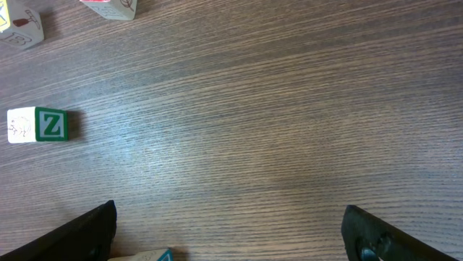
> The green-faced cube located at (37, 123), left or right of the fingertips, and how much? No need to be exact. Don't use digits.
left: sixteen centimetres
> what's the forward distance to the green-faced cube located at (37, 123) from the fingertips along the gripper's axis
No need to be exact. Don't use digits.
eleven centimetres
